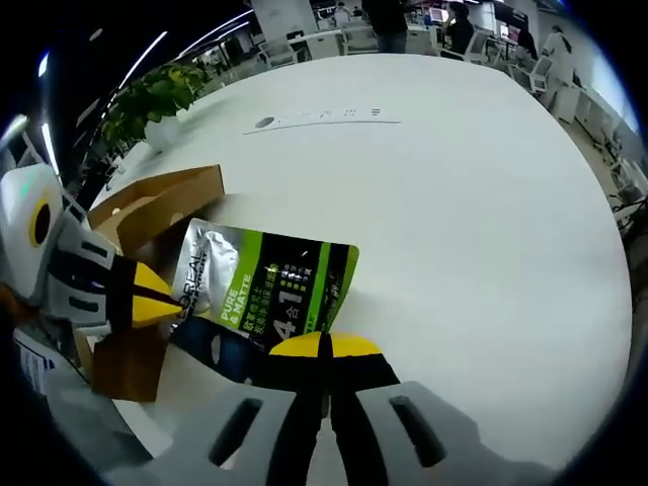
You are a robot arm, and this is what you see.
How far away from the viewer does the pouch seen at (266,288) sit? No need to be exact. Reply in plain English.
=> Along the camera's viewing axis, the pouch seen at (266,288) is 6 in out.
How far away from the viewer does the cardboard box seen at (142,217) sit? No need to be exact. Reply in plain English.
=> Along the camera's viewing axis, the cardboard box seen at (142,217) is 5 in out.
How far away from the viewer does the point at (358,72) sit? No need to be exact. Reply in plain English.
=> Along the camera's viewing axis, the point at (358,72) is 17 in out.
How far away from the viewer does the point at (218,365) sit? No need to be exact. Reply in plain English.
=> Along the camera's viewing axis, the point at (218,365) is 5 in out.
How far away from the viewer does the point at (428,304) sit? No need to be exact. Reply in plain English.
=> Along the camera's viewing axis, the point at (428,304) is 6 in out.
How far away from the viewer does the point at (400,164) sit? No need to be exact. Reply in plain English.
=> Along the camera's viewing axis, the point at (400,164) is 9 in out.
